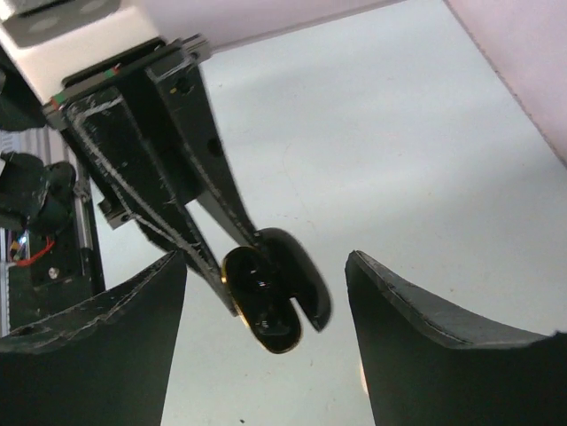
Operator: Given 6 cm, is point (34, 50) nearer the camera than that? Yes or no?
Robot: No
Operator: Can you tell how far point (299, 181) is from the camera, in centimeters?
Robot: About 59.0 cm from the camera.
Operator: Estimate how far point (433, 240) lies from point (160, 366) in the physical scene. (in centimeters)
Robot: About 50.5 cm.
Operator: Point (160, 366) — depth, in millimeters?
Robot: Its depth is about 111 mm.
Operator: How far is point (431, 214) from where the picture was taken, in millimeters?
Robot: It's roughly 565 mm from the lens.
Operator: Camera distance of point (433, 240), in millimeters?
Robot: The camera is 550 mm from point (433, 240).
